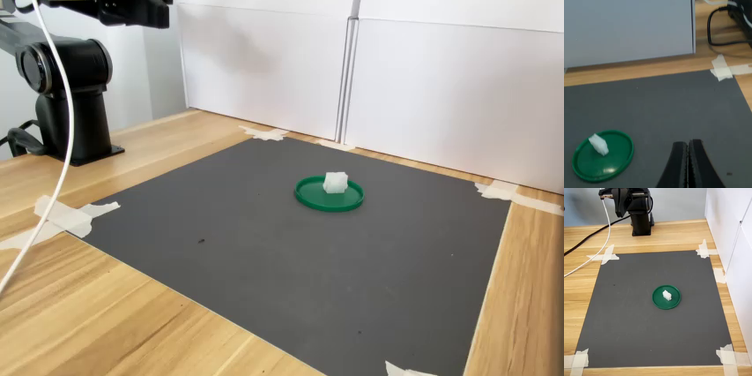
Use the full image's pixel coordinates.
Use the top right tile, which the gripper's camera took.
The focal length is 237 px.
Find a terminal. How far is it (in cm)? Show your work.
Position in the image: (599, 143)
Endpoints: (593, 135), (606, 154)
Size in pixels = √((606 − 593)² + (154 − 135)²) = 23 px
True size ≈ 3.5 cm
Depth = focal length × true size / size in pixels = 237 × 3.5 / 23 = 36.1 cm
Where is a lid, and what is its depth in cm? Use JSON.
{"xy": [613, 160], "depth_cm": 34.3}
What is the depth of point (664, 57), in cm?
56.8
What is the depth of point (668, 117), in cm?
40.9
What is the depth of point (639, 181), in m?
0.317
